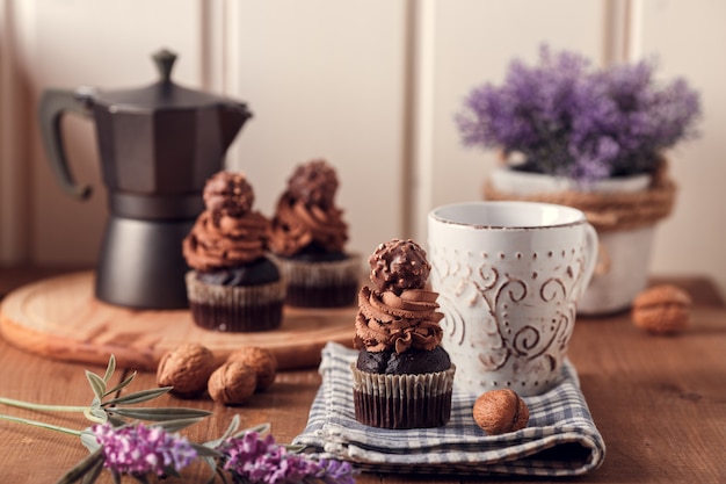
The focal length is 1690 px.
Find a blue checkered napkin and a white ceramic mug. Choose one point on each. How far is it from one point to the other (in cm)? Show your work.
Blue checkered napkin: pixel (458, 438), depth ≈ 92.2 cm
White ceramic mug: pixel (509, 288), depth ≈ 98.3 cm
Difference in the image plane ≈ 8.7 cm
Depth difference = 98.3 − 92.2 = 6.1 cm
Straight-line distance = √(difference in the image plane² + depth difference²) = √(8.7² + 6.1²) = 10.6 cm
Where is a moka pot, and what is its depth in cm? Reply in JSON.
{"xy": [146, 178], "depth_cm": 117.2}
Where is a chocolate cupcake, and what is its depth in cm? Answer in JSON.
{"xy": [401, 344], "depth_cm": 93.9}
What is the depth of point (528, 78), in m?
1.203
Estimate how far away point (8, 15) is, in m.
1.359
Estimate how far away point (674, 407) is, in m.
1.019
